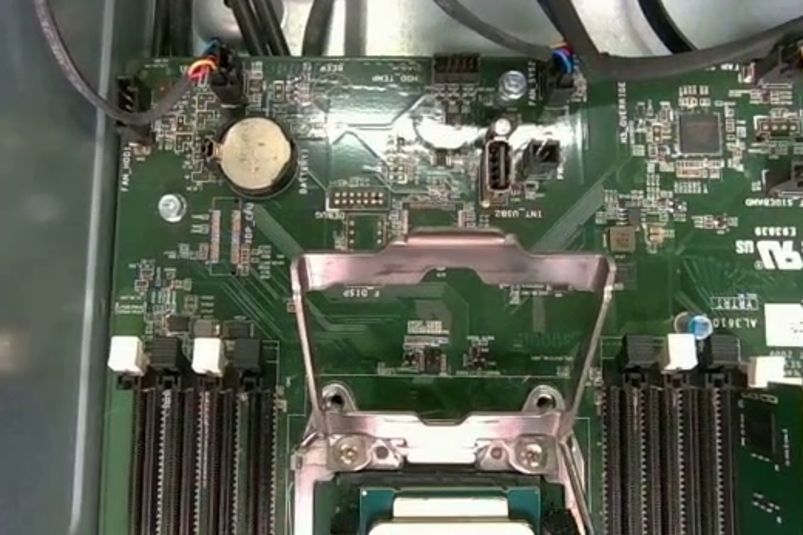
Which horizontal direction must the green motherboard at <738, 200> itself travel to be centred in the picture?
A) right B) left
B
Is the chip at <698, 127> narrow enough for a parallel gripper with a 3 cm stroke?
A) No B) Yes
B
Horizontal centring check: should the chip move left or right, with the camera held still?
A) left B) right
A
